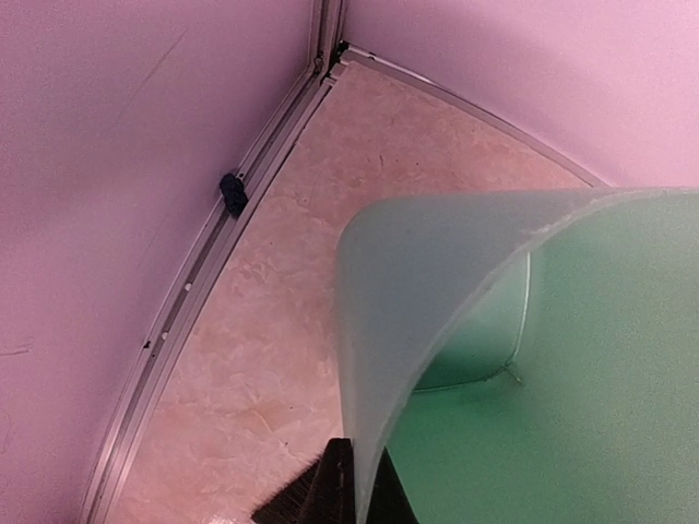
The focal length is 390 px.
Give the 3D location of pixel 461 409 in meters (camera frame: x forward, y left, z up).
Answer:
(0.239, -0.074, -0.098)

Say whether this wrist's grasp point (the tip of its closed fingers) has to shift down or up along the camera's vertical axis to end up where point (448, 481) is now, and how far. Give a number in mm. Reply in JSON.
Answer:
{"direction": "down", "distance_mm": 69}

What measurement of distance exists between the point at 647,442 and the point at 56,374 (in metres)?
0.368

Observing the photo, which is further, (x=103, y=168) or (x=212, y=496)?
(x=212, y=496)

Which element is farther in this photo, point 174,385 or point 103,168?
point 174,385

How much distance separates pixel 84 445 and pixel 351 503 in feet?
1.196

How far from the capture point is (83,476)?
0.960 ft

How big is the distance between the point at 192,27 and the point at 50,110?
0.388 feet

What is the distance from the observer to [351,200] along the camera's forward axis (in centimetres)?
38.3

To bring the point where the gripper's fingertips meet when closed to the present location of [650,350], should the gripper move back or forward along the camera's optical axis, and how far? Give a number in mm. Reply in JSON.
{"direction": "forward", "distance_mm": 44}

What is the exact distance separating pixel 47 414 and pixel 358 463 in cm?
28.3

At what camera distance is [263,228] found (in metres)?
0.364

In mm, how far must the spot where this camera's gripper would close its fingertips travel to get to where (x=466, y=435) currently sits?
152

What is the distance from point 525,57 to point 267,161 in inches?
12.20

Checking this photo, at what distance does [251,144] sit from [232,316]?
0.205 m

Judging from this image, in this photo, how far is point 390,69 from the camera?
17.44 inches

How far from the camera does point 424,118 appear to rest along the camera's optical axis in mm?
422

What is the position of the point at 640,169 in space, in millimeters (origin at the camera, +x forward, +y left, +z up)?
(397, -380, 122)

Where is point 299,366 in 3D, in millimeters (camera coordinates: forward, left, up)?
(336, 45, -93)

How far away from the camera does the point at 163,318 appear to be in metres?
0.373

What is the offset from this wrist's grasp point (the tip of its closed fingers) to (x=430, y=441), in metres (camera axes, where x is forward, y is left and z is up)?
(0.118, -0.047, -0.057)

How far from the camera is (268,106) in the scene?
0.413m

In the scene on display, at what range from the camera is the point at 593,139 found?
1.319 ft

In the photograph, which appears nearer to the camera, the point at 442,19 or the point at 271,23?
the point at 271,23

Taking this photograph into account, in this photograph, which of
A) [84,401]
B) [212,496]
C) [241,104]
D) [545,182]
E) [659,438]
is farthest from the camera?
[545,182]

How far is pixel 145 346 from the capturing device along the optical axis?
0.361m

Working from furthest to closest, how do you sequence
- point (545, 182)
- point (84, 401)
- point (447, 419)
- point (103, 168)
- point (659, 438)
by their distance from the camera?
point (545, 182) > point (84, 401) > point (447, 419) > point (103, 168) > point (659, 438)
